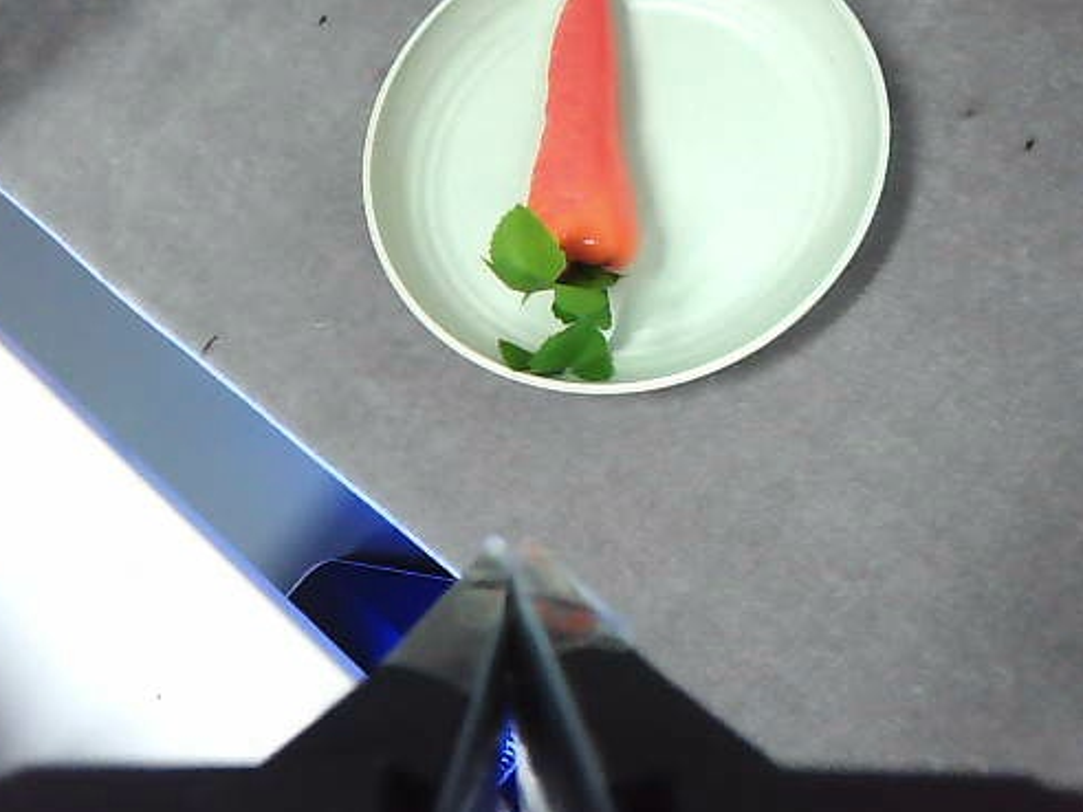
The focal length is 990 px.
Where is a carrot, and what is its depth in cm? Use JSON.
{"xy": [580, 188], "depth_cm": 34.8}
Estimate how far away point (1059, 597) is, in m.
0.323
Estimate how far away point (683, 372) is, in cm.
35.2
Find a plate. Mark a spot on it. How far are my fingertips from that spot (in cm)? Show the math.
Where the fingertips would meet: at (511, 573), depth ≈ 13.4 cm
Plate: at (756, 126), depth ≈ 38.9 cm
Forward = object depth - fingertip depth = 38.9 - 13.4 = 25.5 cm
Right of the fingertips ≈ 9.5 cm
Down from the fingertips ≈ -12.6 cm
Distance = √(forward² + right² + down²) = √(25.5² + 9.5² + (-12.6)²) = 30.0 cm
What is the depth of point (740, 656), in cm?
34.1
